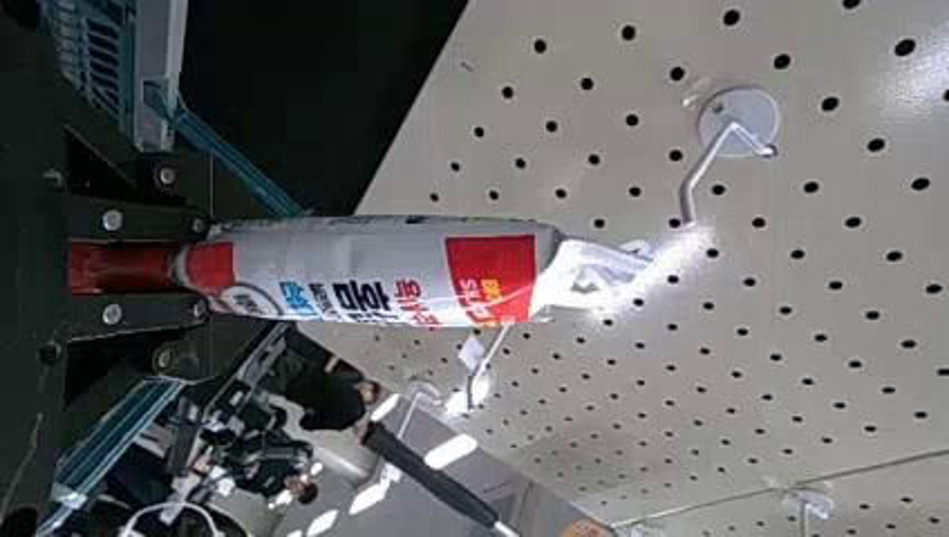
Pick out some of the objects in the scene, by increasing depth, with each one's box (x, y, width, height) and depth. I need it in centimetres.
1. white metal hook: [678, 87, 101, 137], 22.2 cm
2. white metal hook: [781, 488, 54, 49], 38.1 cm

